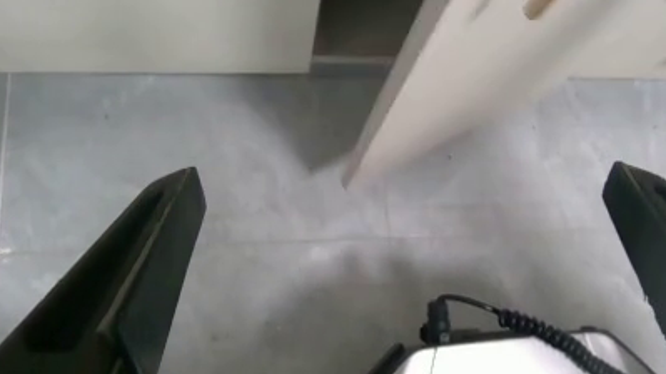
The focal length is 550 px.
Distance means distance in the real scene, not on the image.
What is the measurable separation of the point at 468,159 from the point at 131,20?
0.521 meters

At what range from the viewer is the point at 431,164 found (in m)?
0.855

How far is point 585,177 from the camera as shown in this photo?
2.893 ft

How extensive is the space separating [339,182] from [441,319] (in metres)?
0.297

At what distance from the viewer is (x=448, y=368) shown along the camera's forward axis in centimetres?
55.2

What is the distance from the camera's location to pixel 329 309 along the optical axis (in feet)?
2.551

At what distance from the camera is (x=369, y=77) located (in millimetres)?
866

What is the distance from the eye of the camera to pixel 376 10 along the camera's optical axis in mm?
760

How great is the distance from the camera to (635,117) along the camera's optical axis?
0.928 metres

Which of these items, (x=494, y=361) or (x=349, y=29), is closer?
(x=494, y=361)

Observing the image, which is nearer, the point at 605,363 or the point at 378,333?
the point at 605,363

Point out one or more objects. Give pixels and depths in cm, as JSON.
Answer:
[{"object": "grey floor", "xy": [252, 267], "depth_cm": 77.9}]

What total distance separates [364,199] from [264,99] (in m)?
0.215

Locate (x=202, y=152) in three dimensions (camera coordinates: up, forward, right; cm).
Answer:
(4.9, 80.9, -18.9)

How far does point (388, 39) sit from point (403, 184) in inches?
8.62

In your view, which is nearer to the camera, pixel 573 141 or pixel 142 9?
pixel 142 9

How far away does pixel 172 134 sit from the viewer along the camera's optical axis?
2.653 ft

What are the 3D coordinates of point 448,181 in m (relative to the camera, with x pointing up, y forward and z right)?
(0.009, 0.849, 0.180)
